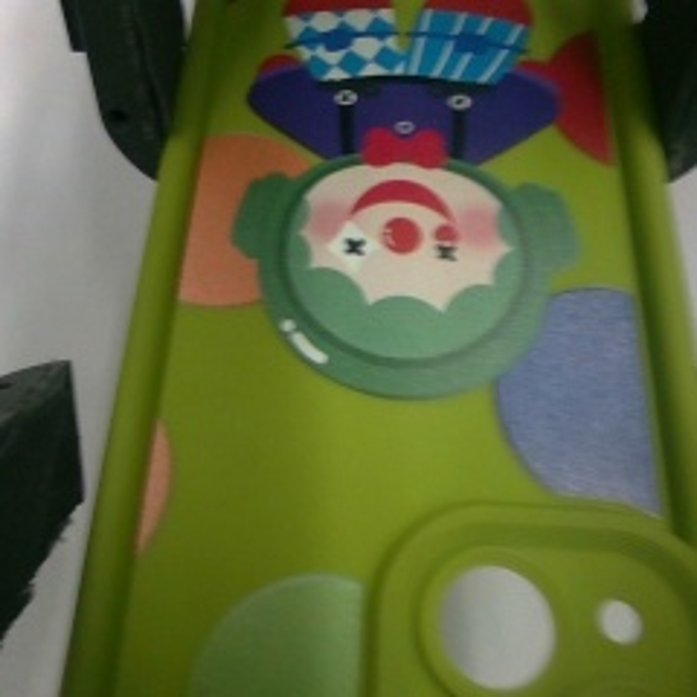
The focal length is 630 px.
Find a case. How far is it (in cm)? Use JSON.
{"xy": [390, 437], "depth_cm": 7.5}
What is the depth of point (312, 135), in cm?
9.4
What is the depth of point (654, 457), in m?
0.07
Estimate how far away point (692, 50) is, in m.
0.08
